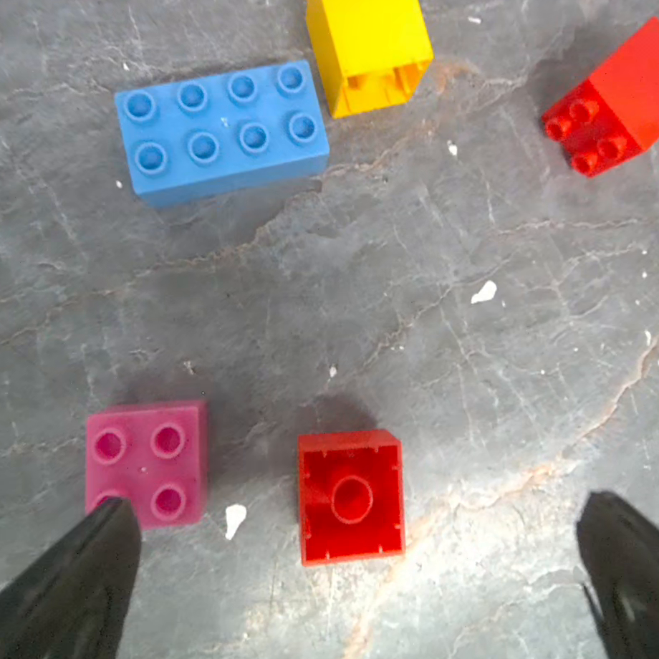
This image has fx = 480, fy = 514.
If the blue brick at (224,131) and the toppled yellow brick at (369,27) were packed in a box in reverse order from how the photo shows them, which side would the blue brick at (224,131) be on, right or left?
Answer:
right
If the picture were mirrored top-to-bottom, would the pink brick at (147,462) then sit nearer the bottom edge than the blue brick at (224,131)?
Answer:
no
Cropping in from just one edge, from which edge, bottom or top, would the red brick at (349,496) survive longer than the toppled yellow brick at (369,27)?
Answer:
top
If you ran np.flipud on the photo, which side would the blue brick at (224,131) appear on, left or right?
Answer:
left
Going from the top of the image toward the bottom, which do you get to later: the pink brick at (147,462) or the blue brick at (224,131)?
Answer:
the pink brick
